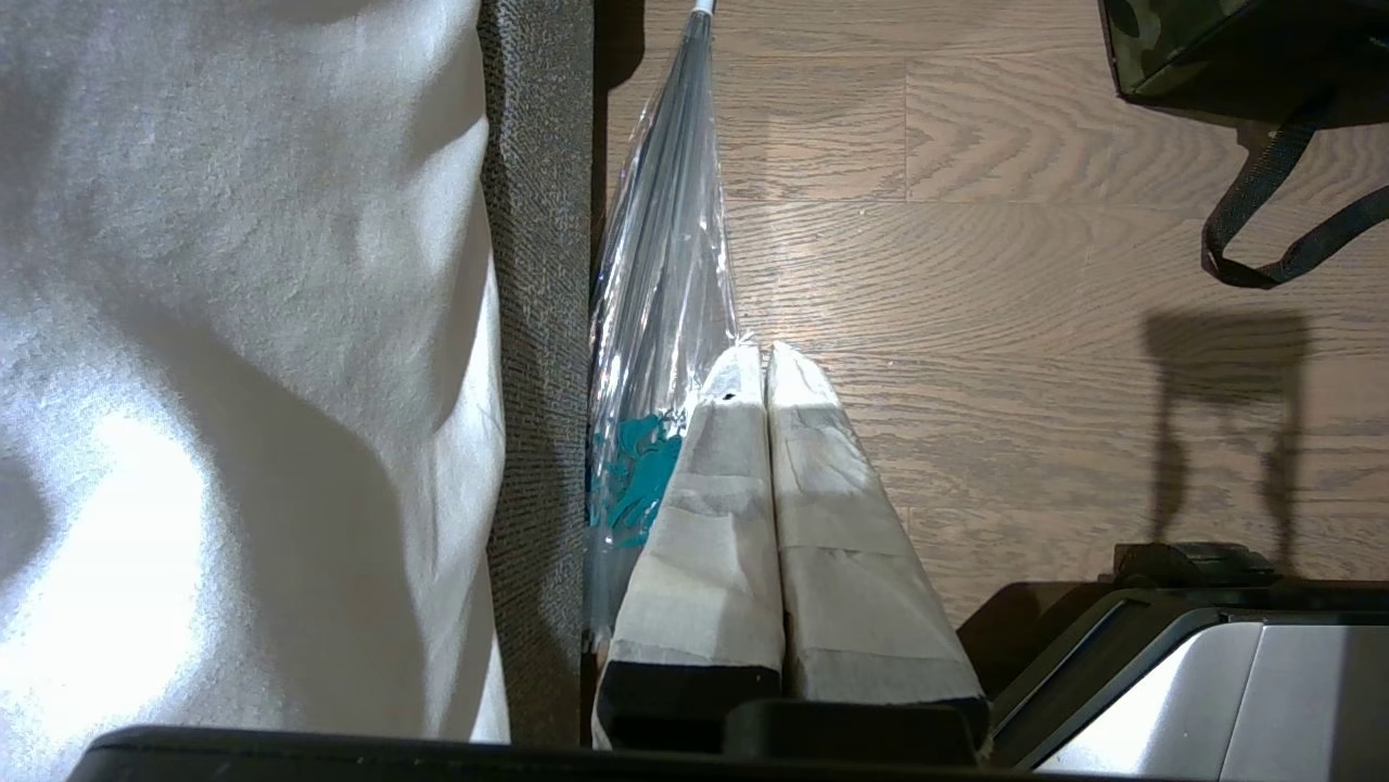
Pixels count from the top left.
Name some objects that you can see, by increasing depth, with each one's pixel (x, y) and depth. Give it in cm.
- white bed sheet: [252, 441]; 15.3 cm
- camouflage bag: [1305, 66]; 50.1 cm

